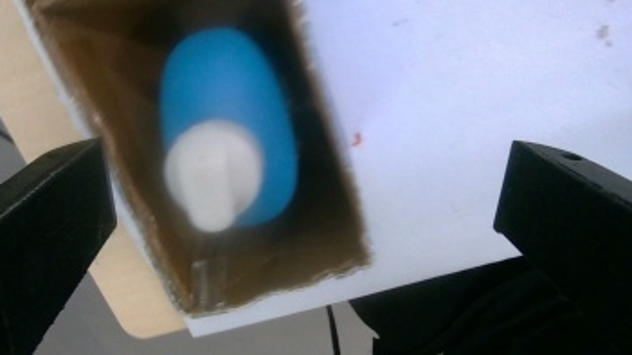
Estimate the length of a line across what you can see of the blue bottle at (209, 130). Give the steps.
Real size ≈ 5.2 cm
Opposite edges: (165, 138), (289, 117)
Size in pixels = √((289 - 165)² + (138 - 117)²) = 126 px
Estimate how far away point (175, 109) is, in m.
0.160
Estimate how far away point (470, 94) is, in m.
0.297
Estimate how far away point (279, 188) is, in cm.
15.8
